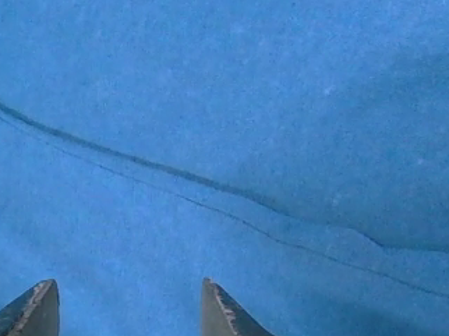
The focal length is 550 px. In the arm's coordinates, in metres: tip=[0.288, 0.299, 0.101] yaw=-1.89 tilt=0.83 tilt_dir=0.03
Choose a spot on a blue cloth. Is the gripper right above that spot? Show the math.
Blue cloth: pixel (300, 102)
Going straight down, the gripper lands at: (209, 251)
Offset right in the image: about 0.035 m
Offset up in the image: about 0.060 m
Image right, in the arm's axes = (cos(yaw), sin(yaw)) = (cos(-1.89), sin(-1.89)) = (-0.314, -0.949)
Image up, in the arm's axes = (-sin(yaw), cos(yaw)) = (0.949, -0.314)
Move = offset right * image right + offset up * image up = 0.035 * (-0.314, -0.949) + 0.060 * (0.949, -0.314) = (0.046, -0.052) m
Target = tip + move = (0.288, 0.299) + (0.046, -0.052) = (0.334, 0.247) m
Length of the move = sqrt(0.046^2 + (-0.052)^2) = 0.069 m
Lined up (within 0.02 m)? 0.069 >= 0.02, so no
